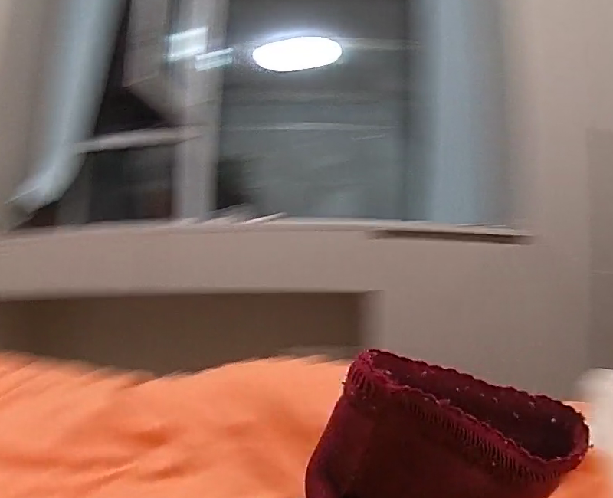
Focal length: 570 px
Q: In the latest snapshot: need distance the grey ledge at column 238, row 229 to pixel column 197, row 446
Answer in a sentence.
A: Between the grey ledge at column 238, row 229 and pixel column 197, row 446, the distance is 1.06 metres.
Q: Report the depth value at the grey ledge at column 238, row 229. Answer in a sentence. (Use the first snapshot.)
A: From where the picture was taken, the grey ledge at column 238, row 229 is about 1.70 metres away.
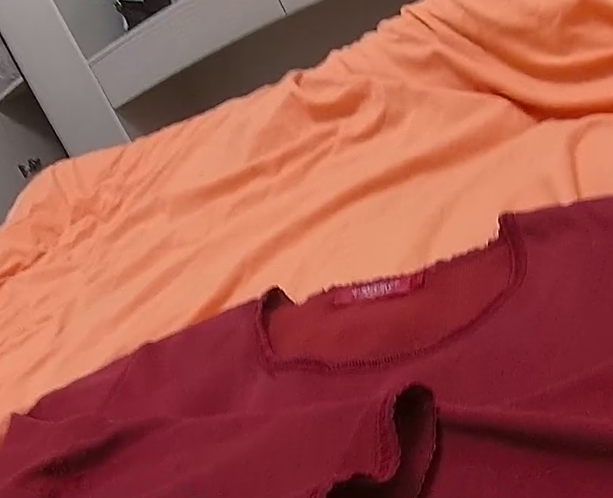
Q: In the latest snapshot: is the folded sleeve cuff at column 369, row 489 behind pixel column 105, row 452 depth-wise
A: no
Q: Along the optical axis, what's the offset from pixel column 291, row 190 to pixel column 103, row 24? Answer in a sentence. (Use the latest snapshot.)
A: Depth-wise, pixel column 103, row 24 exceeds pixel column 291, row 190 by 1.29 metres.
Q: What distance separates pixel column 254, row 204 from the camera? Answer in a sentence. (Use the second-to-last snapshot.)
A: The distance from the camera to pixel column 254, row 204 is 2.62 metres.
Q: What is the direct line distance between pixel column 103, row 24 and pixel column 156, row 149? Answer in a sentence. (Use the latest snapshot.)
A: The direct distance between pixel column 103, row 24 and pixel column 156, row 149 works out to 1.13 metres.
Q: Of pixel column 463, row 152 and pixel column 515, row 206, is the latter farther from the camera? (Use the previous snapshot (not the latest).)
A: no
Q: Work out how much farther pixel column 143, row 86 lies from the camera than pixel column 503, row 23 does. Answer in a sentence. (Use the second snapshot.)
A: The front-to-back separation from pixel column 503, row 23 back to pixel column 143, row 86 is 1.23 metres.
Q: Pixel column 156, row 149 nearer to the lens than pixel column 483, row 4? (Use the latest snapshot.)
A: no
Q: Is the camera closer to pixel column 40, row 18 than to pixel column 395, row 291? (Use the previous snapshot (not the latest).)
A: no
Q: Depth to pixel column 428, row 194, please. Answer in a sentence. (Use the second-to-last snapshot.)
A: Seen from the camera, pixel column 428, row 194 lies at a depth of 2.14 metres.
